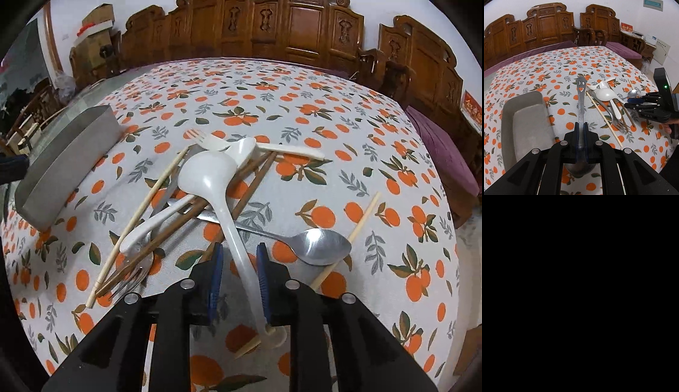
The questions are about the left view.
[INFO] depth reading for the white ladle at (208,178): 143 mm
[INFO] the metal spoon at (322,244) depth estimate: 123 mm
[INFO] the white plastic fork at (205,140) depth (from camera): 205 mm
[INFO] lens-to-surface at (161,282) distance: 118 mm
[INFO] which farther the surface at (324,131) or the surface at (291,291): the surface at (324,131)
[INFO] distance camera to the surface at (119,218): 150 mm
